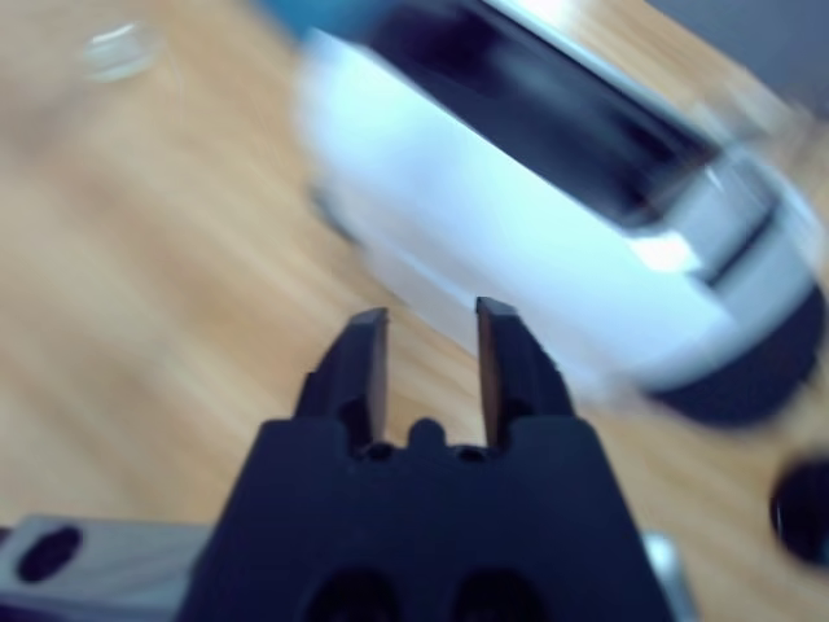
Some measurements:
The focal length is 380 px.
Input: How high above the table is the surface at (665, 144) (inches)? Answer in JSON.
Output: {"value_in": 8.5}
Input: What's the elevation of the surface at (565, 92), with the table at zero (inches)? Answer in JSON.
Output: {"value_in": 8.5}
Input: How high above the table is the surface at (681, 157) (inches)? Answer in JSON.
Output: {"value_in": 8.6}
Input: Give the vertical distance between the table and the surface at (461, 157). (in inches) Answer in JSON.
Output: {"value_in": 8.2}
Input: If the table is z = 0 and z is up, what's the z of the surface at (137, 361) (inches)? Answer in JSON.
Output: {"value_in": 0.0}
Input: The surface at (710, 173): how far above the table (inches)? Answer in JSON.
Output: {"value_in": 8.6}
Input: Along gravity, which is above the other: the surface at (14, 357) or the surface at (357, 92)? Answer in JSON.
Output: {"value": "surface at (357, 92)"}
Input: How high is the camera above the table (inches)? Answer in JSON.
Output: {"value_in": 13.4}
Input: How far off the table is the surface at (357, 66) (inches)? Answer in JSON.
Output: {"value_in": 8.4}
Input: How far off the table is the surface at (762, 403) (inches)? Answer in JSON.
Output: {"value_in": 6.6}
